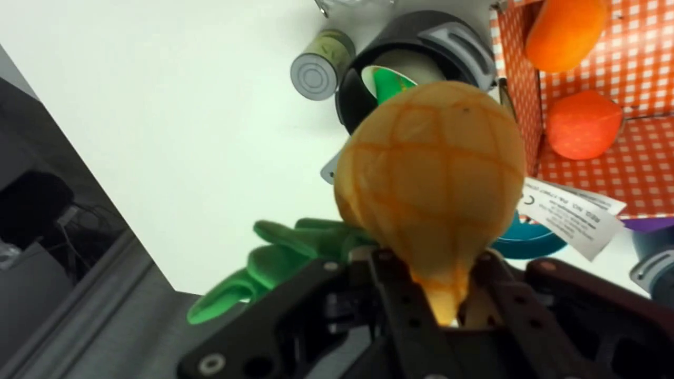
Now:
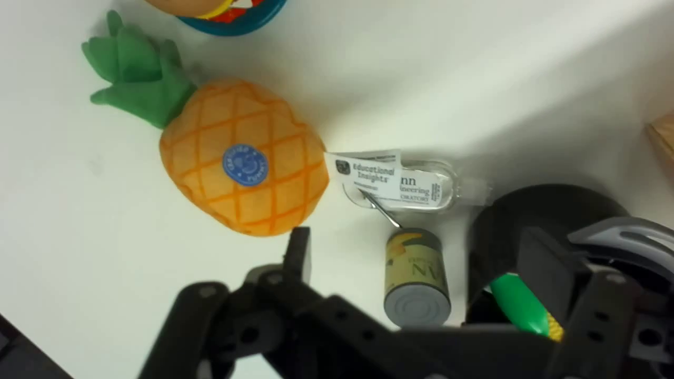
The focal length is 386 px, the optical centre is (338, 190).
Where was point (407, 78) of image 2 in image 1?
out of view
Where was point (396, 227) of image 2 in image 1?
[325, 21]
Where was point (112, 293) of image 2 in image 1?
[86, 25]
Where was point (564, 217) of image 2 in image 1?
[431, 27]
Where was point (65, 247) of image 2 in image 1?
out of view
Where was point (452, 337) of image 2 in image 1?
on the gripper
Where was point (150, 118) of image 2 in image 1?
out of view
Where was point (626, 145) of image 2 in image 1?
out of view
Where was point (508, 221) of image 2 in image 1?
[397, 27]
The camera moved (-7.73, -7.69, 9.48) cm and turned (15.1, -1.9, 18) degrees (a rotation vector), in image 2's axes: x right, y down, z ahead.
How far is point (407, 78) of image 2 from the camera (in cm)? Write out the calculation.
Same point in image 1: out of view, so can't triangulate
Depth by eye ≈ 24.4 cm
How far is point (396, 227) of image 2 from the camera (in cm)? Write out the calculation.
Same point in image 1: (325, 21)
Lens distortion: small
With the camera's turn undone = (325, 21) rotated by (-15.1, 1.9, -18) degrees = (306, 140)
Shift in x = 306 - 396 = -90 px
Pixels from centre = 306 - 338 = -32 px
Depth = (focal length · move right - pixels from centre · move ahead) / shift = (386 · (-7.73) - (-32) · 9.48) / (-90) = (-2983.78 - (-303.36)) / (-90) = -2680.42 / (-90) = 29.8 cm
